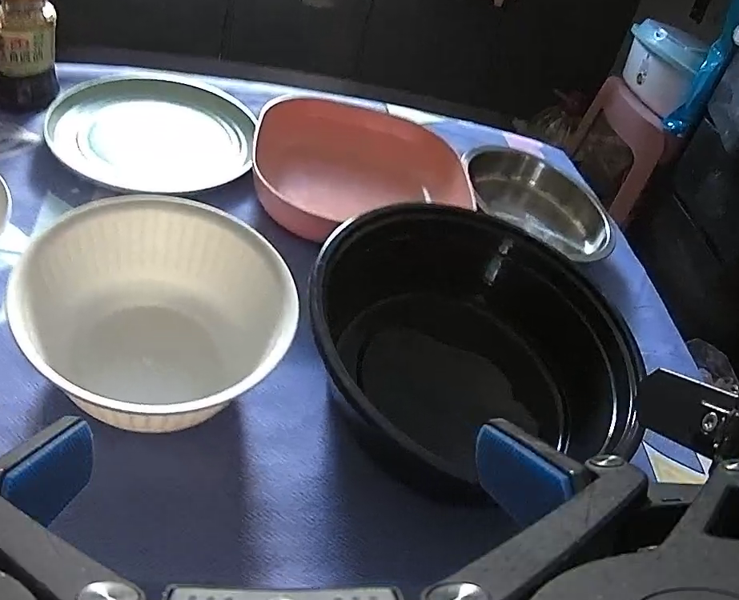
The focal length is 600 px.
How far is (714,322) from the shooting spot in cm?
87.4

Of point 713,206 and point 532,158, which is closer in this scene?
point 532,158

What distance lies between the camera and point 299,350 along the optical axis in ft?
0.925

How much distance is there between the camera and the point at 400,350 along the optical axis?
0.996 feet

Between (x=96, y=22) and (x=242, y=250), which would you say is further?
(x=96, y=22)

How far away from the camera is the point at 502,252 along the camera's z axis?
1.046 feet

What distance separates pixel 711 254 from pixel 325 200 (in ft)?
2.525

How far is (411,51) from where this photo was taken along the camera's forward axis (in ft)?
4.645

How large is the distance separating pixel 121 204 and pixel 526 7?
4.511 feet

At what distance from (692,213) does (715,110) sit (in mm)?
181

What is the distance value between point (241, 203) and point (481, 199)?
0.580 ft

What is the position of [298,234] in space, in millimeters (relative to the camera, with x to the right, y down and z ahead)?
(-39, -36, 327)

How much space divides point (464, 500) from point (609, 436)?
0.075 meters

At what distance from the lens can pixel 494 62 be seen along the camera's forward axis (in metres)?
1.436

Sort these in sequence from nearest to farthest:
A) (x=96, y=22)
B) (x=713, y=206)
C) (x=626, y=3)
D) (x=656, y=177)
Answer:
(x=713, y=206) < (x=656, y=177) < (x=96, y=22) < (x=626, y=3)

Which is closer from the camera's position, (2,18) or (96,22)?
(2,18)

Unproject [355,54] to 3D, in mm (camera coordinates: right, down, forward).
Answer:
(-21, -610, 1414)

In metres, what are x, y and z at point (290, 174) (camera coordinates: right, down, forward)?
(-0.049, -0.079, 0.372)

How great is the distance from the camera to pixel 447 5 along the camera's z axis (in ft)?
4.333

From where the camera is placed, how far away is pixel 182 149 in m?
0.362

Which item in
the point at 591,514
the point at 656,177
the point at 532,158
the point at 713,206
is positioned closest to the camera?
the point at 591,514

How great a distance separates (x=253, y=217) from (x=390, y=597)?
294mm

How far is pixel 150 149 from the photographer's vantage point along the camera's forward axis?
355 mm
